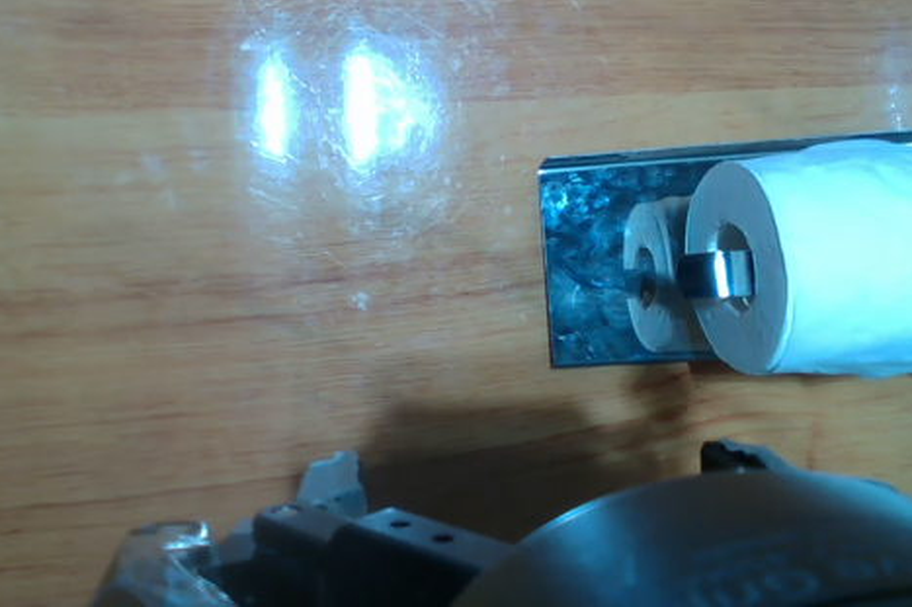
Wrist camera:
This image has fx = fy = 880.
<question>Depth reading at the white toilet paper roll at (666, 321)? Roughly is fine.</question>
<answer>42 centimeters</answer>
